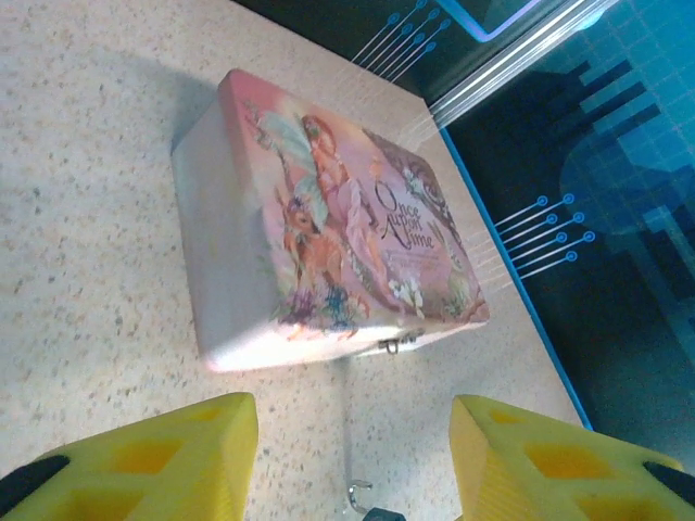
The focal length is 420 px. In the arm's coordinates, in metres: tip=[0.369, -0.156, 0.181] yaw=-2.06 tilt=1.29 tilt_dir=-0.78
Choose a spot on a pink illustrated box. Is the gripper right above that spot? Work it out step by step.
Pink illustrated box: at (337, 217)
Spot straight below the gripper: (87, 508)
Offset right in the picture ≈ 0.061 m
Offset up in the picture ≈ 0.164 m
Picture right, in the arm's axes = (cos(yaw), sin(yaw)) = (cos(-2.06), sin(-2.06)) = (-0.470, -0.883)
Picture up, in the arm's axes = (-sin(yaw), cos(yaw)) = (0.883, -0.470)
Move = offset right × picture right + offset up × picture up = 0.061 × (-0.470, -0.883) + 0.164 × (0.883, -0.470) = (0.116, -0.131) m
Goal = tip + move = (0.369, -0.156) + (0.116, -0.131) = (0.485, -0.287) m
Length of the move = √(0.116² + (-0.131)²) = 0.175 m
Lined up (within 0.02 m)? 0.175 ≥ 0.02, so no
